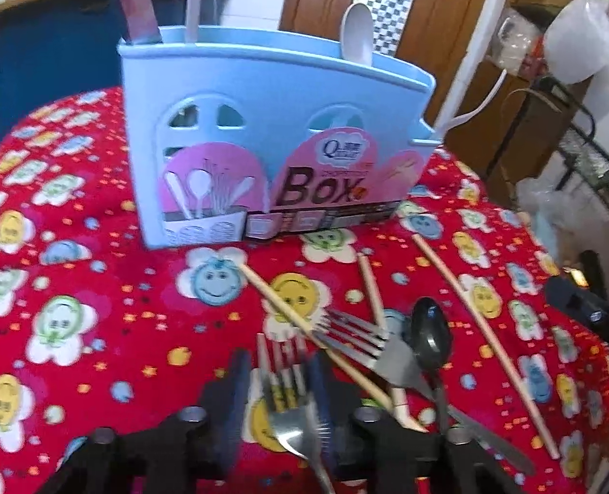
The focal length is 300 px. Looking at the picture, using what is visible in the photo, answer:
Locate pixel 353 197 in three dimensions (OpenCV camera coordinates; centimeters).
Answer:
(3.0, -3.1, 18.2)

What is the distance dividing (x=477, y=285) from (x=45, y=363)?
266 mm

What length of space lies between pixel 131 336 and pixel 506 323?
23.0 centimetres

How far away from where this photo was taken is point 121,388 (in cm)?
9.7

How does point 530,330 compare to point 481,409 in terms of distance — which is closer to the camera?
point 481,409

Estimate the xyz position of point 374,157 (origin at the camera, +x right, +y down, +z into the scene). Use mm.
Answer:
(39, -50, 160)

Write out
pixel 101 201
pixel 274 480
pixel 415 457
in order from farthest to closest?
1. pixel 101 201
2. pixel 274 480
3. pixel 415 457

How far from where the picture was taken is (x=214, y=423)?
6.9 cm

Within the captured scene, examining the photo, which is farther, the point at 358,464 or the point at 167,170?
the point at 167,170

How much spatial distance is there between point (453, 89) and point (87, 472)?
165.3 cm

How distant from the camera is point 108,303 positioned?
12.2cm

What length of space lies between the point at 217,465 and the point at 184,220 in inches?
4.64

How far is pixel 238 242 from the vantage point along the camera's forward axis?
0.17 meters

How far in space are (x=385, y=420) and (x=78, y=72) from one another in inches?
34.05

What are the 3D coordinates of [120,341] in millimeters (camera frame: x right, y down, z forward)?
(-82, 41, 111)

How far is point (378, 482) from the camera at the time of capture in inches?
1.92

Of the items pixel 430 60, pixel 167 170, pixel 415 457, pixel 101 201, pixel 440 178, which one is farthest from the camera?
pixel 430 60

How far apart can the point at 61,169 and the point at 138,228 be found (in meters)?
0.10

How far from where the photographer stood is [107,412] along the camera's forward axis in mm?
88

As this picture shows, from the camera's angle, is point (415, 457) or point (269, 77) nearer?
point (415, 457)

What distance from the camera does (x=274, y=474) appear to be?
9.1 cm

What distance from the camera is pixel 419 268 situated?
0.19 m

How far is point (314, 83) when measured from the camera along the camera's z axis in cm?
11.2
